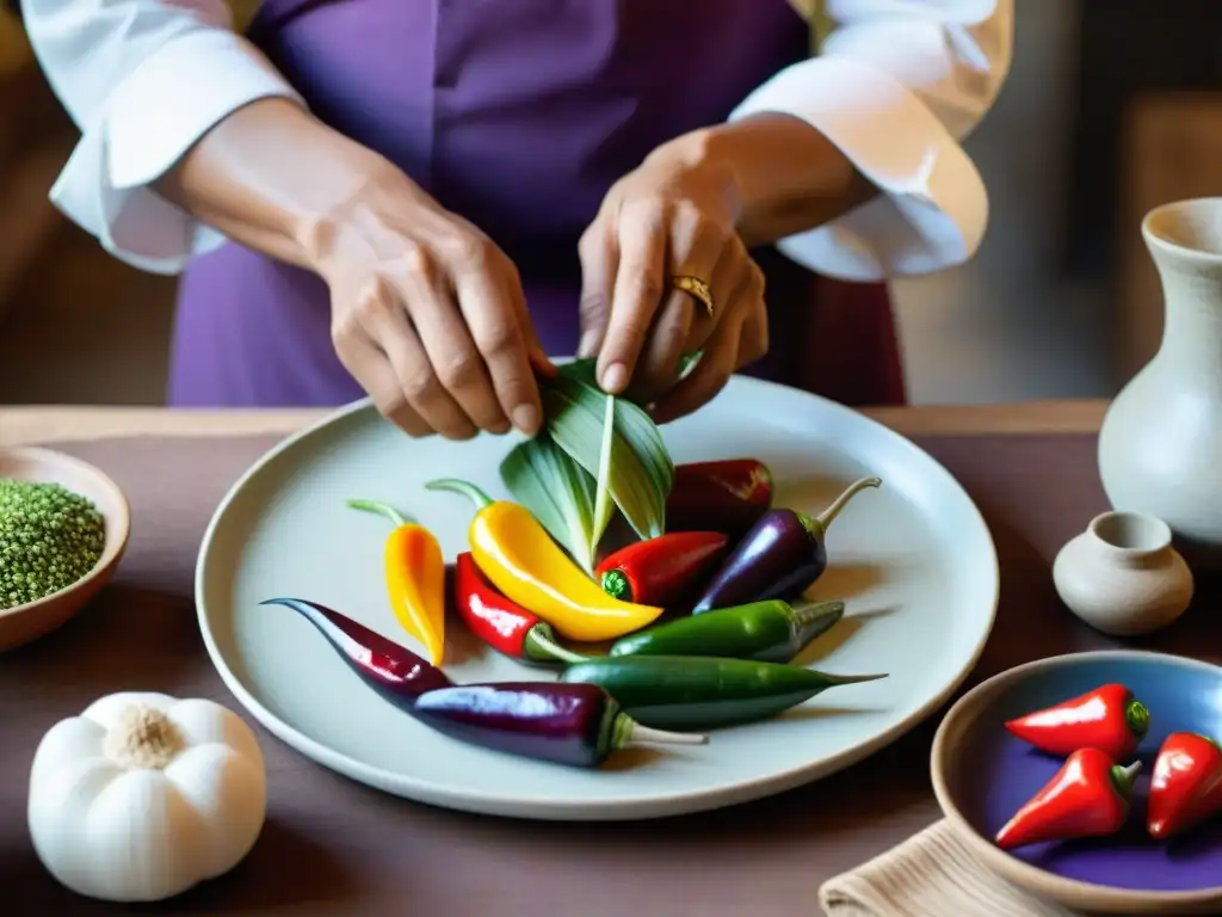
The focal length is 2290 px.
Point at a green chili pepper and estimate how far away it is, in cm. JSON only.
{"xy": [704, 688], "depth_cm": 89.1}
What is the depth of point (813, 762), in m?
0.863
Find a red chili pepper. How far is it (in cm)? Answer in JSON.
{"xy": [1074, 802], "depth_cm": 81.3}
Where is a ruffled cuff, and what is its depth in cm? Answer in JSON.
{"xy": [892, 161], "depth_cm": 114.6}
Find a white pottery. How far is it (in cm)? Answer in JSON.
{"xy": [337, 561], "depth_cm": 101.6}
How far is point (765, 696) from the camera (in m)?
0.893
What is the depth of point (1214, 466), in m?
0.959
